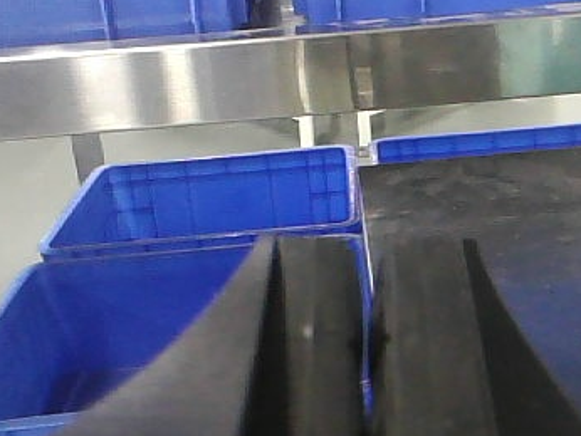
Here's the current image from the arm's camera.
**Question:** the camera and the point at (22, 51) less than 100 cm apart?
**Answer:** Yes

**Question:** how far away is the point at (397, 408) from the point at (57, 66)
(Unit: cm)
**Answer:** 54.1 cm

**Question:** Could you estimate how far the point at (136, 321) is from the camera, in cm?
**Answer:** 108.3 cm

